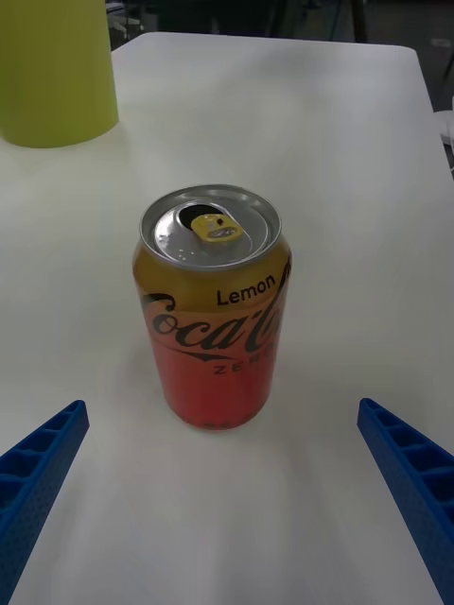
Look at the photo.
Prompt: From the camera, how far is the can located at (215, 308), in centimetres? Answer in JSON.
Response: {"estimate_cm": 13.5}

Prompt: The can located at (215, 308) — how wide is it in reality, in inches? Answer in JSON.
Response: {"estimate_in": 2.4}

